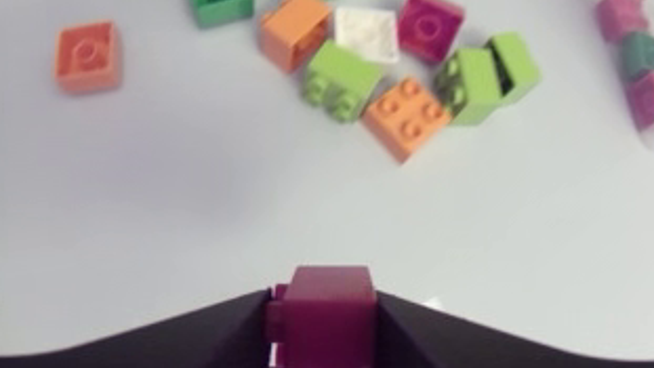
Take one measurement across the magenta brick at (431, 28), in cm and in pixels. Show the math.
Real size ≈ 3.1 cm
Opposite edges: (402, 14), (453, 39)
Apparent size = √((453 - 402)² + (39 - 14)²) = 57 px
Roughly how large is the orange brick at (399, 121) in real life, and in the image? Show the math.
Real size ≈ 3.5 cm
Opposite edges: (378, 140), (430, 94)
Apparent size = √((430 - 378)² + (140 - 94)²) = 69 px
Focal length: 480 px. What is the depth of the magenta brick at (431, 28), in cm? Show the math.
Distance = focal length · real size / apparent size = 480 · 3.1 / 57 = 26.1 cm
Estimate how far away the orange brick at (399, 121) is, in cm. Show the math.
Distance = focal length · real size / apparent size = 480 · 3.5 / 69 = 24.3 cm
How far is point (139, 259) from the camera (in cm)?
21.4
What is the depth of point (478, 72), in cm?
23.0
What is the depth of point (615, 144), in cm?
26.7
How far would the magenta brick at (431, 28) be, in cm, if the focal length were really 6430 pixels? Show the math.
Distance = focal length · real size / apparent size = 6430 · 3.1 / 57 = 349.7 cm
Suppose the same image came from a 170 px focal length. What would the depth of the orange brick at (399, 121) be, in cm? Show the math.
Distance = focal length · real size / apparent size = 170 · 3.5 / 69 = 8.6 cm
